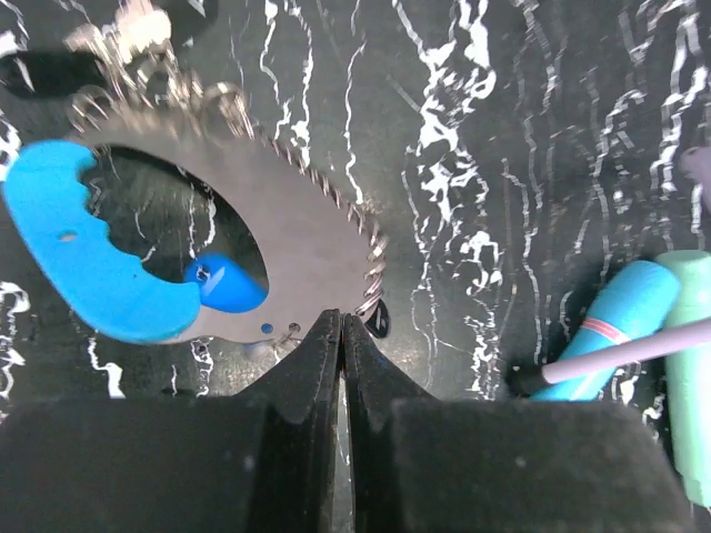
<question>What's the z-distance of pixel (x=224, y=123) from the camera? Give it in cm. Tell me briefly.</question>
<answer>The depth of pixel (x=224, y=123) is 24.1 cm.</answer>
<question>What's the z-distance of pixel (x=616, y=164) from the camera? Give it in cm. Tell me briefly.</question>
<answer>The depth of pixel (x=616, y=164) is 34.3 cm.</answer>
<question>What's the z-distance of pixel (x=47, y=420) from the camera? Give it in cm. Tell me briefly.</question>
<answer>The depth of pixel (x=47, y=420) is 3.3 cm.</answer>
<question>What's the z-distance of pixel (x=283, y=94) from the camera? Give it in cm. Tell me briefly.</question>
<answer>The depth of pixel (x=283, y=94) is 25.7 cm.</answer>
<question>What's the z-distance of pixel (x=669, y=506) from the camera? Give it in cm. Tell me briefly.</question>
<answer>The depth of pixel (x=669, y=506) is 2.9 cm.</answer>
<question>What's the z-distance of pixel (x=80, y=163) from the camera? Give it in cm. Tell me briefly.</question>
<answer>The depth of pixel (x=80, y=163) is 22.1 cm.</answer>
